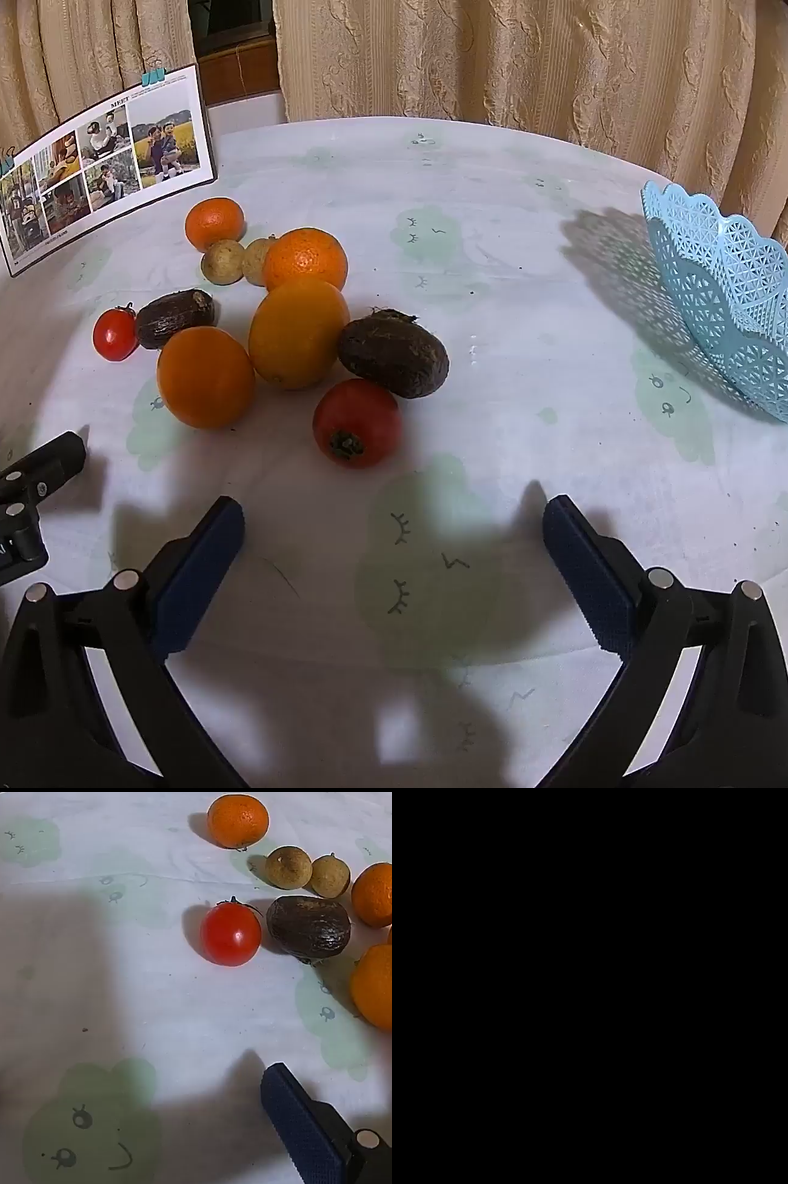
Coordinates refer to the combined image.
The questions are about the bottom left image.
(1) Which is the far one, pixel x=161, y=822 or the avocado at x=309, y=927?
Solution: pixel x=161, y=822
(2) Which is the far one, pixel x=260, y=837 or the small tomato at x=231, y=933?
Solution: pixel x=260, y=837
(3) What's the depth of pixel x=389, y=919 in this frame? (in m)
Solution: 0.165 m
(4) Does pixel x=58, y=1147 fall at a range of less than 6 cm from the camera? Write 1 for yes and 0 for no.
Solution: 0
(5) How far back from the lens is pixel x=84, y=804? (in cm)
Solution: 21.7 cm
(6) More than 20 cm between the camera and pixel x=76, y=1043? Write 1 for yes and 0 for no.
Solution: 0
